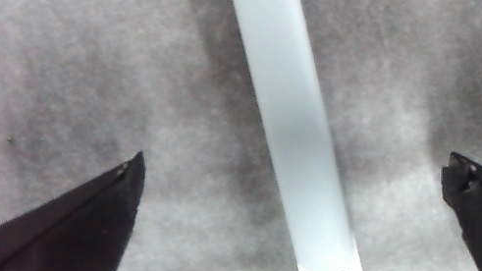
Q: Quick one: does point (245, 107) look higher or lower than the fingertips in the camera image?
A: higher
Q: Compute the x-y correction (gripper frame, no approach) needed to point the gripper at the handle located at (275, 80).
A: left by 0.6 cm, up by 2.6 cm
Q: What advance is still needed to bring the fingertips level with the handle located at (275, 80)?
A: 0.7 cm
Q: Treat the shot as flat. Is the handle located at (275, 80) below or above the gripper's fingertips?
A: above
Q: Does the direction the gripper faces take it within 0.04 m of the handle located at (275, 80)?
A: yep
